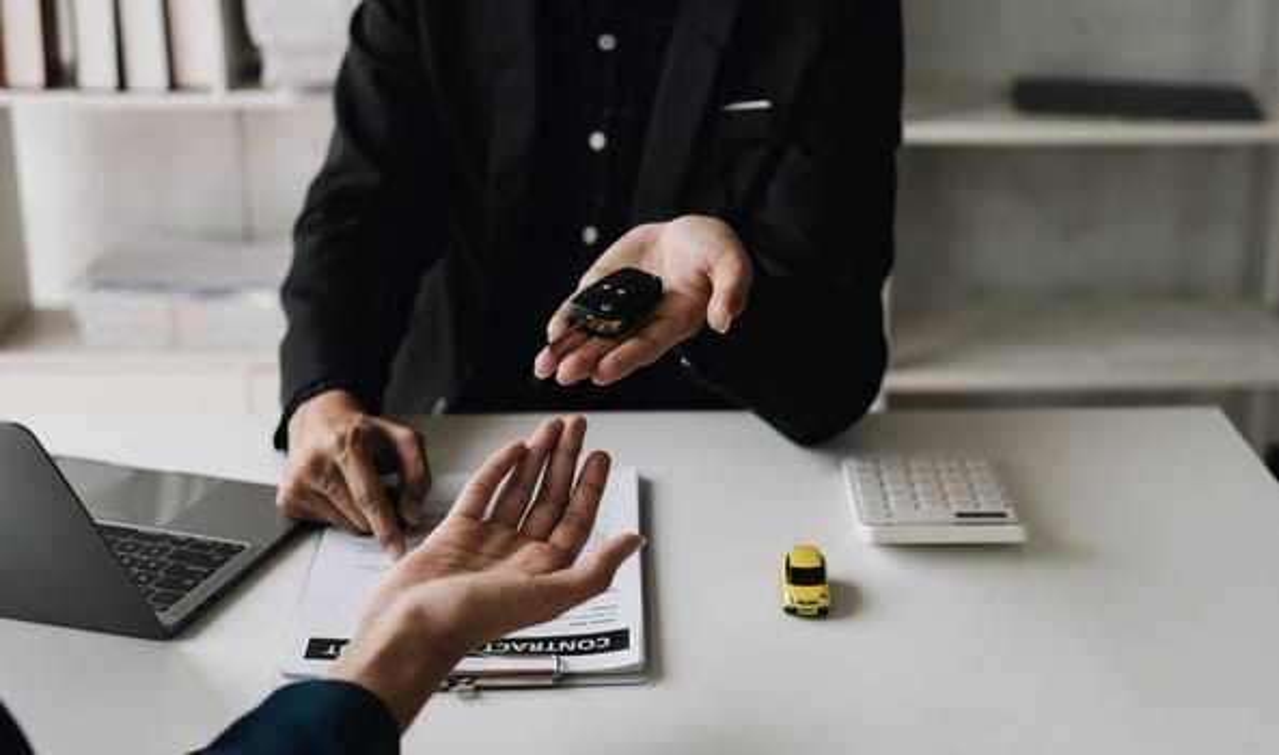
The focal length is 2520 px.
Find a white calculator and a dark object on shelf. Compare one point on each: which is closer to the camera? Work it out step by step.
White calculator: pixel (930, 501), depth ≈ 178.8 cm
Dark object on shelf: pixel (1135, 100), depth ≈ 267.9 cm
Comparison: 178.8 < 267.9
Answer: white calculator
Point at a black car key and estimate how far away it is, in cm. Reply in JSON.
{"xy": [615, 303], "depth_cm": 170.4}
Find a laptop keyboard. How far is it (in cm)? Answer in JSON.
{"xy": [167, 559], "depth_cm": 173.3}
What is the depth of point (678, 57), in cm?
213.4
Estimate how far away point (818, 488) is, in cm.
185.2
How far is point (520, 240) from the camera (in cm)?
219.6
